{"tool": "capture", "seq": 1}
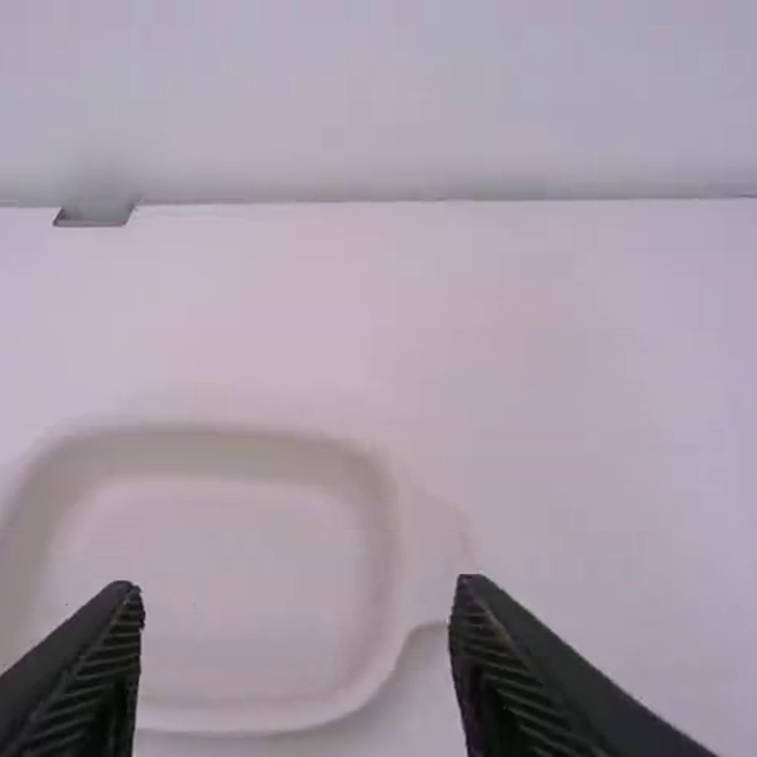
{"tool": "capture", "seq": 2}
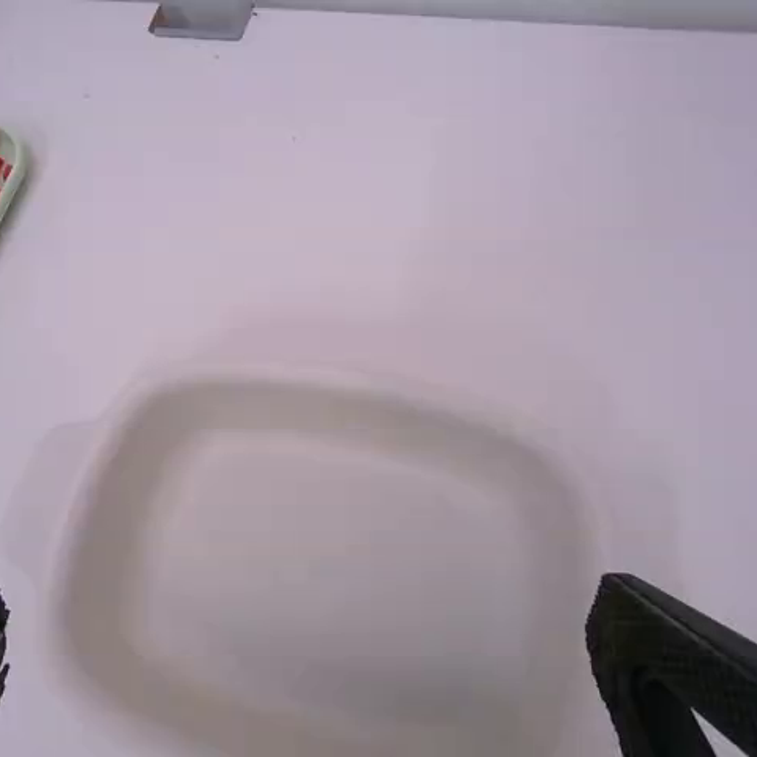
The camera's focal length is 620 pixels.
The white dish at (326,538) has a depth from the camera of 25.3 centimetres.
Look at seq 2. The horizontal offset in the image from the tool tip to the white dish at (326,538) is 1.1 centimetres right.
